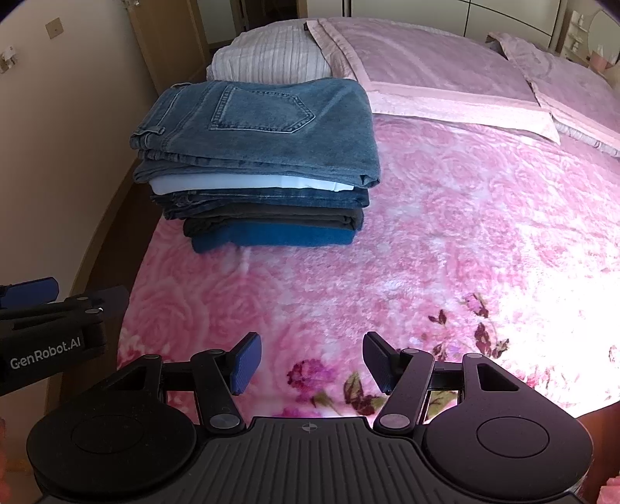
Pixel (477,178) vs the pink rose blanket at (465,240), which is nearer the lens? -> the pink rose blanket at (465,240)
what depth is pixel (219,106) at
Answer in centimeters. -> ~32.6 centimeters
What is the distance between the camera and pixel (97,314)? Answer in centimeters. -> ~11.1 centimeters
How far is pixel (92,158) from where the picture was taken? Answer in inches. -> ~39.5 inches
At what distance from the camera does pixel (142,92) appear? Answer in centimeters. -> ~122.0 centimeters
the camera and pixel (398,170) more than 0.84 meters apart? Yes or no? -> no
